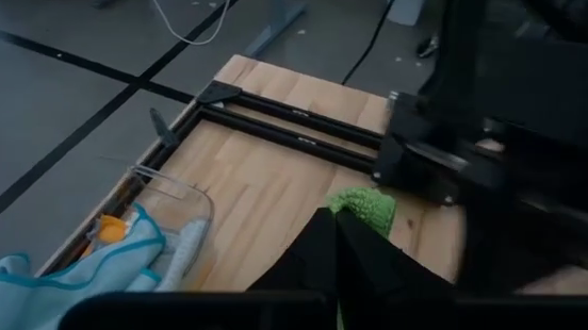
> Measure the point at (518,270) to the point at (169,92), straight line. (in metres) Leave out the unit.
1.98
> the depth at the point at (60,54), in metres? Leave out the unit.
2.10
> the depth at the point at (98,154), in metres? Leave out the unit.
1.63
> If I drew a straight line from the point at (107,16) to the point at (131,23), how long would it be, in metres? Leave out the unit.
0.20
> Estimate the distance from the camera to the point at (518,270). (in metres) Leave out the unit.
0.16
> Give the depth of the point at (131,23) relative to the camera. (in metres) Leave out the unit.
2.33
